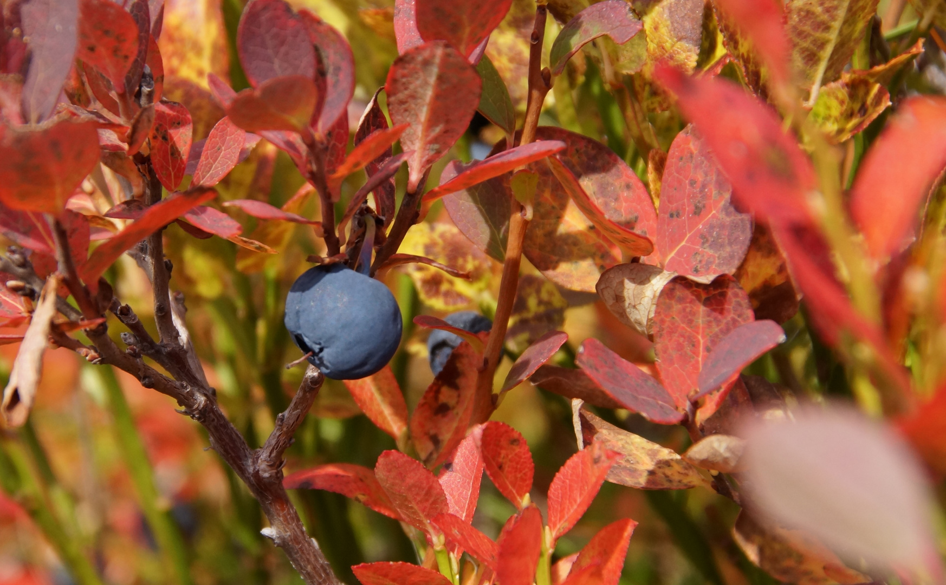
Is it the brown dried leaf at (x=636, y=455) or the red leaf with serrated edge at (x=745, y=145) that's closer to the camera?
The red leaf with serrated edge is closest.

At what distance from the camera does point (x=517, y=65) appear in m?
Estimated at 0.115 m.

Quick one: depth of the brown stem at (x=322, y=191) in m?
I'd say 0.080 m.

What depth would a depth sensor at the camera report for the blueberry at (x=343, y=322) in m?
I'd say 0.085 m.

Between the brown dried leaf at (x=636, y=455) and point (x=4, y=39), how far is it in m?
Around 0.057 m, point to point.

Say the depth of point (x=4, y=39). I need it in m.
Depth: 0.079 m.

